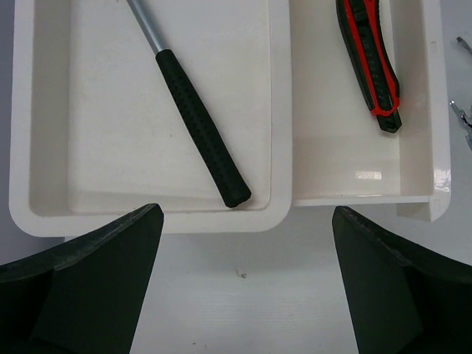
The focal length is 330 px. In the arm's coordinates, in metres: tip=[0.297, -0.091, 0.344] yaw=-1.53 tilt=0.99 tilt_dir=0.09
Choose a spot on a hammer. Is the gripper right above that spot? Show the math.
Hammer: at (233, 188)
Where the gripper would land: (260, 211)
Offset right in the image ≈ -0.018 m
Offset up in the image ≈ 0.017 m
Image right, in the arm's axes = (cos(yaw), sin(yaw)) = (cos(-1.53), sin(-1.53)) = (0.041, -0.999)
Image up, in the arm's axes = (-sin(yaw), cos(yaw)) = (0.999, 0.041)
Move = offset right × image right + offset up × image up = -0.018 × (0.041, -0.999) + 0.017 × (0.999, 0.041) = (0.016, 0.019) m
Goal = tip + move = (0.297, -0.091) + (0.016, 0.019) = (0.313, -0.072) m
Distance to move = √(0.016² + 0.019²) = 0.025 m
Lined up (within 0.02 m)? 0.025 ≥ 0.02, so no
